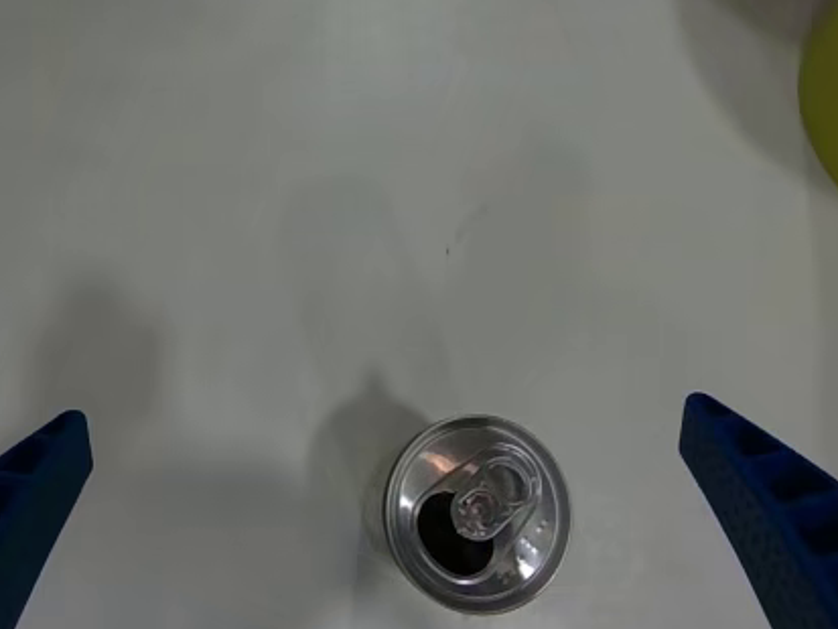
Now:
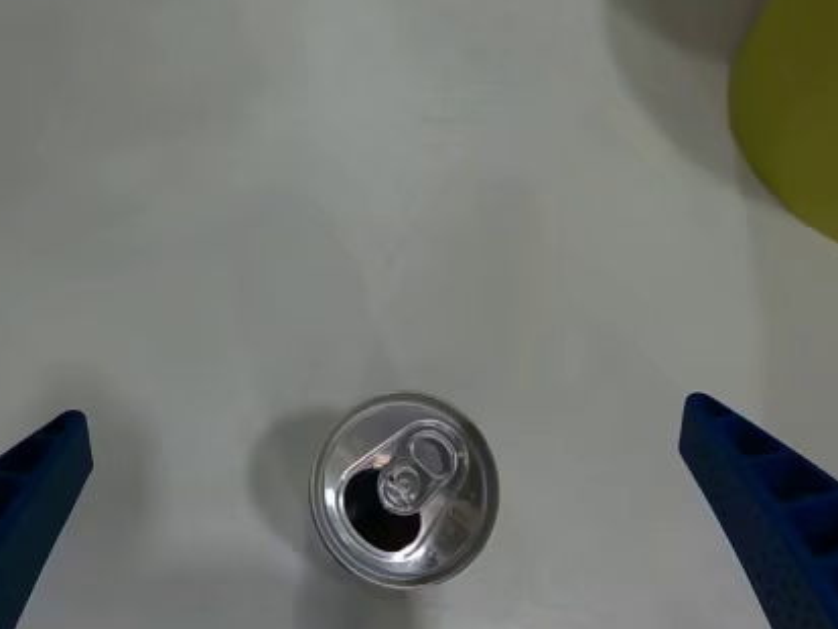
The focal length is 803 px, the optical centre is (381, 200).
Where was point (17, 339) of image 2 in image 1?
[75, 320]
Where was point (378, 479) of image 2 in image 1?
[451, 505]
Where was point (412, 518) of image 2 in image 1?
[486, 543]
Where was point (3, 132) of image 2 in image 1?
[55, 104]
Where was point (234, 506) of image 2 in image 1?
[290, 492]
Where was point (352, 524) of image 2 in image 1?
[424, 546]
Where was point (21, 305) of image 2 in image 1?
[78, 284]
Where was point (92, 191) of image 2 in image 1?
[147, 168]
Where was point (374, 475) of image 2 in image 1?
[447, 500]
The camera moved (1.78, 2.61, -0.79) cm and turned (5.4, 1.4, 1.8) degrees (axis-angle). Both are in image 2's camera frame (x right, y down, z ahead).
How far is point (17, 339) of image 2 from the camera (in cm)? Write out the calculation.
Match in image 1: (75, 320)
Lens distortion: small
Corrected for the turn = (75, 320) rotated by (-5.4, -1.4, -1.8) degrees = (51, 411)
Shift in y = 411 - 339 = 72 px
Pixels from centre = 411 - 200 = 211 px
Depth = (focal length * move down - pixels from centre * move ahead) / shift = (803 * 2.61 - 211 * (-0.79)) / 72 = (2095.83 - (-166.69)) / 72 = 2262.52 / 72 = 31.4 cm
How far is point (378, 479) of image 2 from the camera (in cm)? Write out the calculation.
Match in image 1: (451, 505)
Lens distortion: small
Corrected for the turn = (451, 505) rotated by (-5.4, -1.4, -1.8) degrees = (445, 592)
Shift in y = 592 - 479 = 113 px
Pixels from centre = 592 - 200 = 392 px
Depth = (focal length * move down - pixels from centre * move ahead) / shift = (803 * 2.61 - 392 * (-0.79)) / 113 = (2095.83 - (-309.68)) / 113 = 2405.51 / 113 = 21.3 cm
